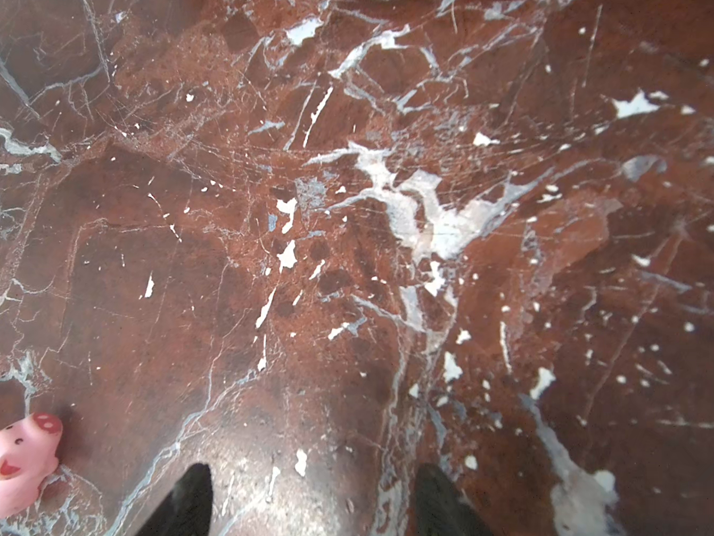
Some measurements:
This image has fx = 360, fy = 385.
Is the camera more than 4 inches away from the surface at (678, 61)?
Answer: Yes
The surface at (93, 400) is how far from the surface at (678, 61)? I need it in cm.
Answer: 28.8 centimeters
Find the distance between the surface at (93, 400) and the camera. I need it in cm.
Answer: 17.4 centimeters
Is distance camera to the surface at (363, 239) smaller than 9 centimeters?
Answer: No
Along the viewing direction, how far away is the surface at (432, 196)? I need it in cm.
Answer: 15.7 centimeters
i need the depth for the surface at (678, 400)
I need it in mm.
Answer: 121 millimeters
